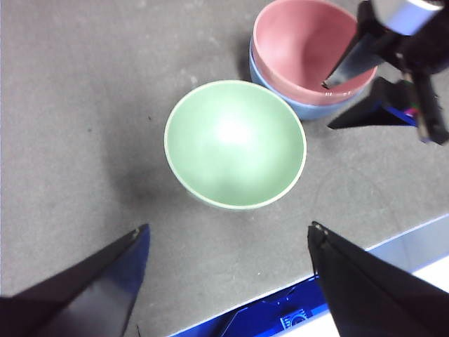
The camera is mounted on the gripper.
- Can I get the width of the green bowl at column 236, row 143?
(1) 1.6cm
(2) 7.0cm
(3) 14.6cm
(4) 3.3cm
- 3
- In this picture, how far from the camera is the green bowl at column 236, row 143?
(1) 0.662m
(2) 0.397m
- 2
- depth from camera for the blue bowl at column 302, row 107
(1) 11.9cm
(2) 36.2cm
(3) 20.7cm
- 2
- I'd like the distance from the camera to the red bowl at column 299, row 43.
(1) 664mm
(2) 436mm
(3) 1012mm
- 2
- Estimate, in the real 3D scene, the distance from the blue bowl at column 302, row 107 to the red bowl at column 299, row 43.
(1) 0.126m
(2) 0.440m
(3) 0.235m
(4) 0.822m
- 1
